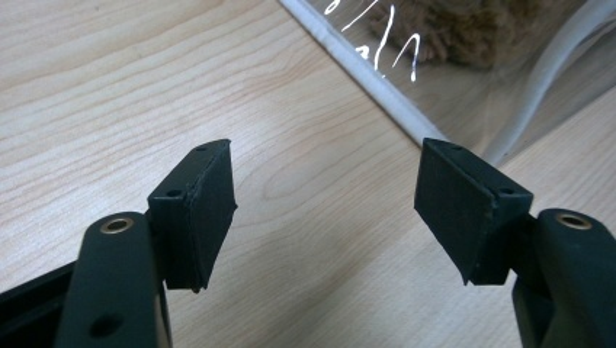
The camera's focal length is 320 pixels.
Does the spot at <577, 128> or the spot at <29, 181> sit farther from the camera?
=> spot at <577, 128>
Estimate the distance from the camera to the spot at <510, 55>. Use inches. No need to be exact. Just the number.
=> 7
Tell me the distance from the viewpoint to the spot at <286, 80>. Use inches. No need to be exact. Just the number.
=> 6
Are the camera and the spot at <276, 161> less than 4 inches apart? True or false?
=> false
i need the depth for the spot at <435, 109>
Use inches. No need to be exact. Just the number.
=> 6
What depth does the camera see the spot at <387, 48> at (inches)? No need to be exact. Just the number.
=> 7
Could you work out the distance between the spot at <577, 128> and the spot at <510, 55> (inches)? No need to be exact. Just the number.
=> 2
